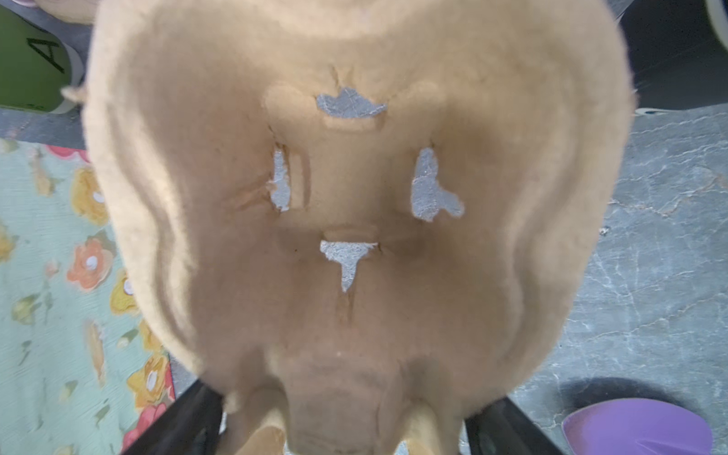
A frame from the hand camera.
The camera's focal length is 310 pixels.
From where the picture was taken, point (660, 366) is about 9.1 in away.
The distance between the camera and point (701, 312) comes out to 8.9 in.
The depth of point (37, 12) is 10.0 in.
Point (146, 170) lies at roughly 2.2 in from the camera.
The depth of point (157, 198) is 2.3 in.
